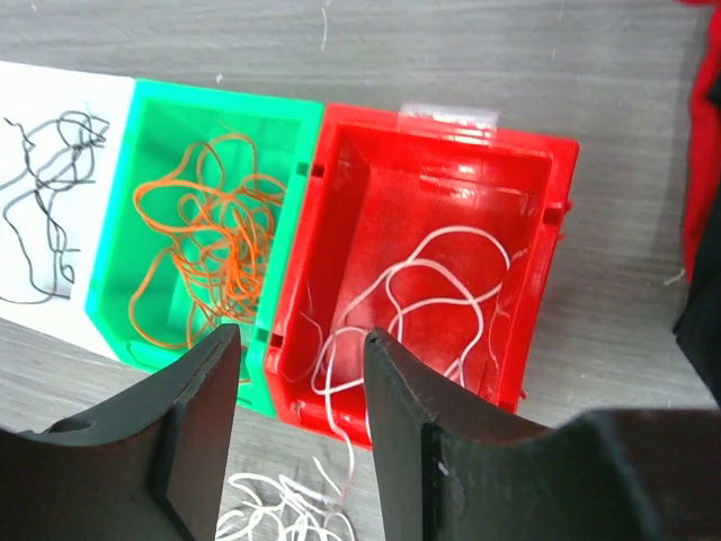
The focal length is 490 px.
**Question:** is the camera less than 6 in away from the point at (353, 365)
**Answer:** No

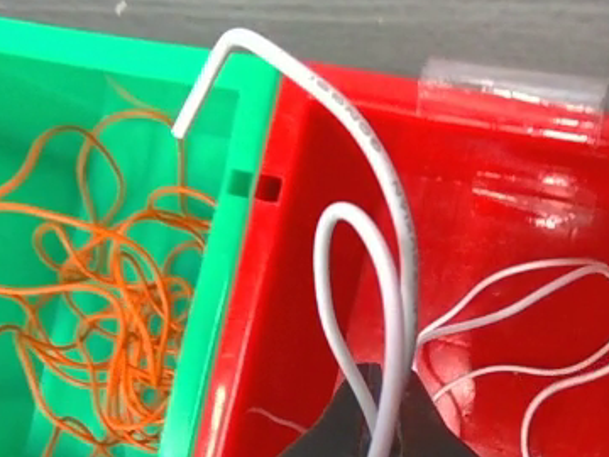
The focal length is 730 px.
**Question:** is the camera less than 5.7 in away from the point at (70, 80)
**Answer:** No

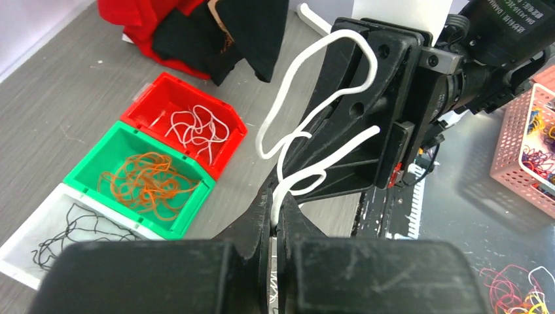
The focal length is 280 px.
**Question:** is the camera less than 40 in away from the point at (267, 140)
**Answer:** Yes

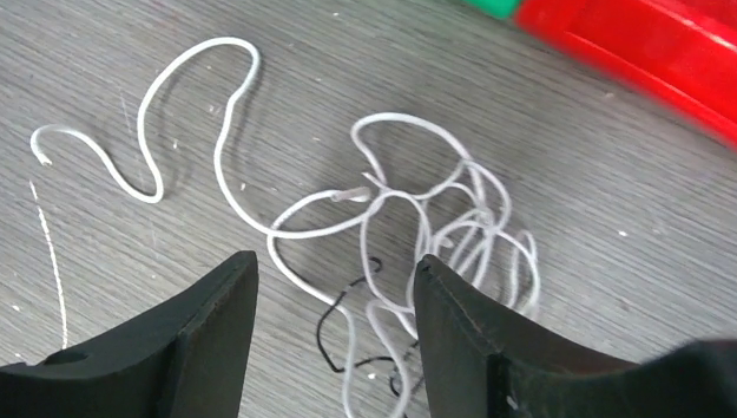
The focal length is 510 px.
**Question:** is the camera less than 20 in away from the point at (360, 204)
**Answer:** Yes

